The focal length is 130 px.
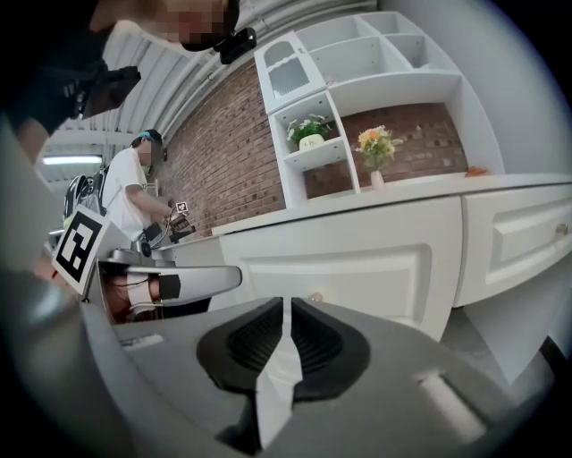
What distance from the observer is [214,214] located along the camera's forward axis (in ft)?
4.10

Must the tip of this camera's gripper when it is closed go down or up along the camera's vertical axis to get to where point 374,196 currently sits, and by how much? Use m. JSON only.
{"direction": "up", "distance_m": 0.088}

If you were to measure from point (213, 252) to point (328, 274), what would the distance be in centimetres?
85.9

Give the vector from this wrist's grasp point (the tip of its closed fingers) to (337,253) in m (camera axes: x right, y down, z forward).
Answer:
(0.068, -0.023, 0.051)

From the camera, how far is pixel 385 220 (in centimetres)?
12.5

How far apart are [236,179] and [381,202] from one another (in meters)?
1.15

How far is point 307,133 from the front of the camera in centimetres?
52.1

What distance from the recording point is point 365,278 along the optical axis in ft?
0.49

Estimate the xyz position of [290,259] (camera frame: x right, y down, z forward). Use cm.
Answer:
(0.4, 4.4, 19.1)

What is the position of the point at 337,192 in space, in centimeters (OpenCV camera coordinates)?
(26.8, -19.6, 69.0)

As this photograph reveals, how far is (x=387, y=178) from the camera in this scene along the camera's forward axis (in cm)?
61.6

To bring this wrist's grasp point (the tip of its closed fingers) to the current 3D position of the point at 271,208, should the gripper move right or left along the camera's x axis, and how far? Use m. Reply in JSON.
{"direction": "left", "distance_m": 0.110}

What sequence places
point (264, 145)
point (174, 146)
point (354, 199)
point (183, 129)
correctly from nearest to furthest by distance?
1. point (354, 199)
2. point (264, 145)
3. point (183, 129)
4. point (174, 146)

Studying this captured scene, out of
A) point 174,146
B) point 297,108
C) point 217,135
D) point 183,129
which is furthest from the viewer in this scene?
point 174,146

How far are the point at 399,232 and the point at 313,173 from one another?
2.464 ft

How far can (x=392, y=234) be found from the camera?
0.12 m

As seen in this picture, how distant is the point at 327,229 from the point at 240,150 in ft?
3.79

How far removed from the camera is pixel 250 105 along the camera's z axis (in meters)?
0.90

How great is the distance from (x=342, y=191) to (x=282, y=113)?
49.0 centimetres

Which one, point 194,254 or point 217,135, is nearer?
point 194,254

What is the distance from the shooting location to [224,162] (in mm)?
1095

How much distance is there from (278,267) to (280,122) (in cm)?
68.1

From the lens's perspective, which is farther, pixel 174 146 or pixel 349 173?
pixel 174 146

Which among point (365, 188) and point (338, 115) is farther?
point (365, 188)

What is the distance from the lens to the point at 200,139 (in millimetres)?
1223

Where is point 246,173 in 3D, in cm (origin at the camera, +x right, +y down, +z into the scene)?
(-32.9, -44.1, 101.0)

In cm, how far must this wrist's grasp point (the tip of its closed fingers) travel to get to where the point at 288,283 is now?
10.1
